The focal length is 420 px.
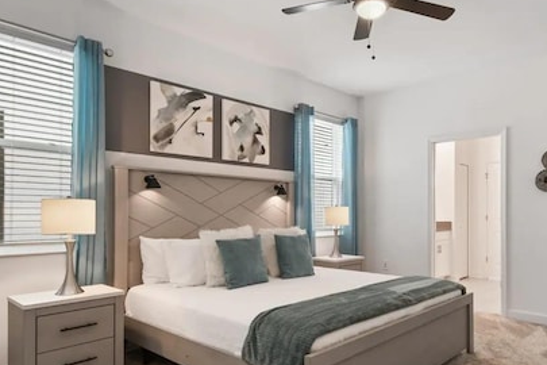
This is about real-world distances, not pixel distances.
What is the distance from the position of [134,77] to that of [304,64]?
1.85 m

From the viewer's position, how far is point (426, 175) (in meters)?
5.12

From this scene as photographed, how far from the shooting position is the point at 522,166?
4.25 metres

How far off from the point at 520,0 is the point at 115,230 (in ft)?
11.9

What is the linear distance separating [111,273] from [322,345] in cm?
201

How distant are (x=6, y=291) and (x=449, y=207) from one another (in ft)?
19.4

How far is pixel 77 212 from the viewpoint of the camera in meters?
2.74

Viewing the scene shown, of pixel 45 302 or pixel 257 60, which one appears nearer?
pixel 45 302

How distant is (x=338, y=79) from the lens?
5.14 meters

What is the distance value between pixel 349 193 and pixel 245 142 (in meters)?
1.76

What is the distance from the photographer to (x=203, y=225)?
3.95 meters

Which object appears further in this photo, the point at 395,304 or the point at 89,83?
the point at 89,83

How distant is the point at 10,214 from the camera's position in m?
3.04

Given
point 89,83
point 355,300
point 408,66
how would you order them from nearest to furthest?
point 355,300 → point 89,83 → point 408,66

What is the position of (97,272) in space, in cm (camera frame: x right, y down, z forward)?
(-130, 68, 322)

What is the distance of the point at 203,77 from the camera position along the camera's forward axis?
4.18 m

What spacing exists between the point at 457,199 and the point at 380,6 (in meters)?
5.02

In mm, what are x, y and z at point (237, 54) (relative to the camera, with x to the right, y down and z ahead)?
(-359, -1313, 4438)

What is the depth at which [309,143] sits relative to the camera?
4.97 meters

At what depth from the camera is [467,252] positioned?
6.98m

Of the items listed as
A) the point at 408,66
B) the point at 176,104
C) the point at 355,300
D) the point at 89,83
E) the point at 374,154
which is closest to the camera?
the point at 355,300

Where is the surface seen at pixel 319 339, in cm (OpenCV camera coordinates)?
(23, 78, 202)

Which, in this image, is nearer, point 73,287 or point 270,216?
point 73,287
